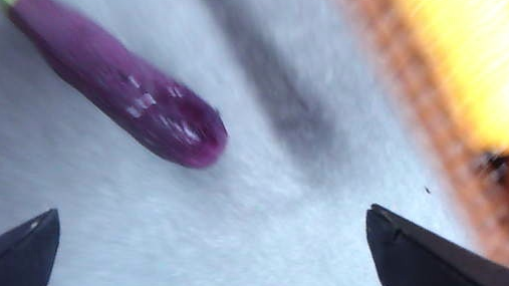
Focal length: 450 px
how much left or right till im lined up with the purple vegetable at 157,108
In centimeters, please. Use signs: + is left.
3.1

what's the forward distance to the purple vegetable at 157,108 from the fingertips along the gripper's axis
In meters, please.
0.121

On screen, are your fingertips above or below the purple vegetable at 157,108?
below

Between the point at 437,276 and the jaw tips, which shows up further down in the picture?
the point at 437,276

